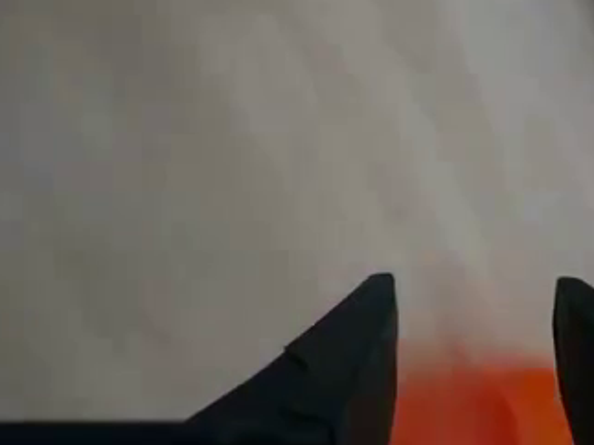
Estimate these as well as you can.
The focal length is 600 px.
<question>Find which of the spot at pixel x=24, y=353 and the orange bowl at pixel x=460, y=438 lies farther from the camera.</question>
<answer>The orange bowl at pixel x=460, y=438.</answer>
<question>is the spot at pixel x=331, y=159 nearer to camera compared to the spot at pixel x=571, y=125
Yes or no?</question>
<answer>Yes.</answer>
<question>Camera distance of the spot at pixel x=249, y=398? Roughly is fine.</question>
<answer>67mm.</answer>
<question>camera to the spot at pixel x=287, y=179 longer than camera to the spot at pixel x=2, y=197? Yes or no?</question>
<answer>Yes.</answer>
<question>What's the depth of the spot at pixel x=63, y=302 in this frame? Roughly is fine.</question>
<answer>238mm.</answer>
